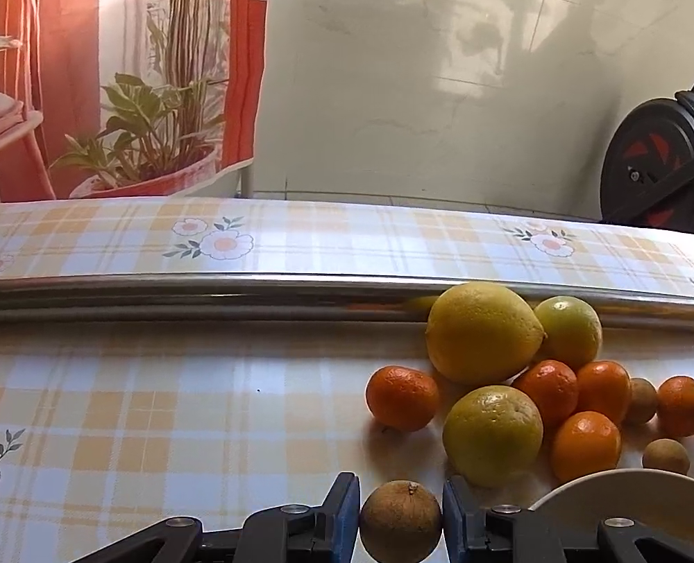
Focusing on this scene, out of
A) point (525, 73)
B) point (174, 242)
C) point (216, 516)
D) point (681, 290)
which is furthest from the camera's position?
point (525, 73)

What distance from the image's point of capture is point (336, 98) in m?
1.282

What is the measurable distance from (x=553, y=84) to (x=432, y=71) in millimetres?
347

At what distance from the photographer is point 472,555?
0.089 metres

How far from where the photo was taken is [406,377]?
23.2 cm

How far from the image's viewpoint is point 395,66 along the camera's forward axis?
4.084 ft

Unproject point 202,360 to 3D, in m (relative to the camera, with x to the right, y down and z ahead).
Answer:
(-0.077, 0.041, 0.268)

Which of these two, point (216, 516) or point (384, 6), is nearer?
point (216, 516)

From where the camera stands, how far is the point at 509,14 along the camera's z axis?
1174mm

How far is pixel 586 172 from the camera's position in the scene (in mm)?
1456

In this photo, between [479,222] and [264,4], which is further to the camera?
[264,4]

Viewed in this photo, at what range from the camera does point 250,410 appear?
246 millimetres

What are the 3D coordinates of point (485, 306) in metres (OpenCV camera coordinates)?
(0.068, 0.012, 0.250)

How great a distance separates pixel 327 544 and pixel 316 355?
189 mm

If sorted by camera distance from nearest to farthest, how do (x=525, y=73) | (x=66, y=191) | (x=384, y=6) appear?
(x=66, y=191) < (x=384, y=6) < (x=525, y=73)

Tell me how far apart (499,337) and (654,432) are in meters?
0.119

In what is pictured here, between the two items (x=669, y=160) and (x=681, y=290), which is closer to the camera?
(x=681, y=290)

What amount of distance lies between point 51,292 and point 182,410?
112 mm

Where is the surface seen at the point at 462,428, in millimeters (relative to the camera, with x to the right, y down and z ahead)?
(49, 62, 212)

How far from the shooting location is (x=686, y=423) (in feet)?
0.789

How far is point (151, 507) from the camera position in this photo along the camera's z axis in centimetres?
19.6

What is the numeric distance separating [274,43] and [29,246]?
3.272ft

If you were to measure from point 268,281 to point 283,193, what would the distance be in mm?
1169
